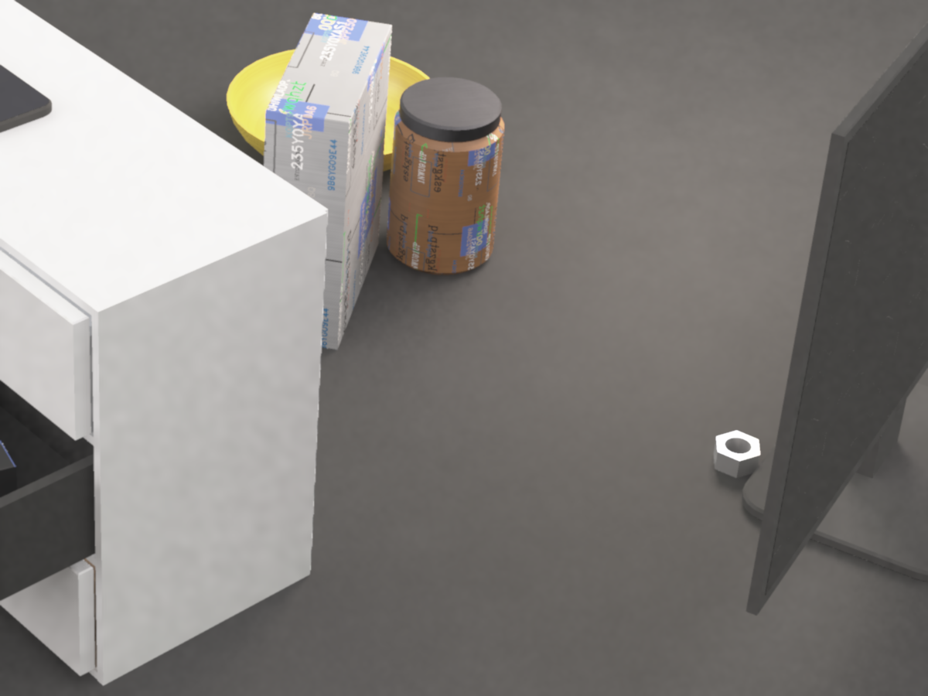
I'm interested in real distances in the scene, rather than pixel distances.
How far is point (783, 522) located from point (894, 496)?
0.904 feet

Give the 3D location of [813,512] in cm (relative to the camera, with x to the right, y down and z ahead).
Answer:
(23.7, 11.1, 175.2)

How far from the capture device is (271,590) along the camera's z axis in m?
1.80

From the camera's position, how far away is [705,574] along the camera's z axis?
1857 mm

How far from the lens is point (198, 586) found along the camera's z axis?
5.715ft

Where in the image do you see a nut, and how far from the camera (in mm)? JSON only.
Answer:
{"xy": [736, 454], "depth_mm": 1946}

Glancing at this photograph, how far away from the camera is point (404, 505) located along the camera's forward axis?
1.90m

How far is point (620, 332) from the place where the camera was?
2.10 m

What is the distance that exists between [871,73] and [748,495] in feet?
2.27

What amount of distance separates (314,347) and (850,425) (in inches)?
14.57

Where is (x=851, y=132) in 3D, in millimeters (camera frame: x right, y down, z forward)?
(224, -125, 1499)

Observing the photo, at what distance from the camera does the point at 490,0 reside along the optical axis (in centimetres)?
253.8

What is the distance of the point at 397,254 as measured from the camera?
7.034 ft

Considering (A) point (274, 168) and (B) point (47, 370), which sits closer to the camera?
(B) point (47, 370)

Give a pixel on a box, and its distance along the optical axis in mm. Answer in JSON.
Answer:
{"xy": [336, 146], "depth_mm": 1938}

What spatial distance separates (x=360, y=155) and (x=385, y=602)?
0.38m

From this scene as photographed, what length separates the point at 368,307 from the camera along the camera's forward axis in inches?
82.59

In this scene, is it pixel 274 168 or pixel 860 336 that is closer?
pixel 860 336
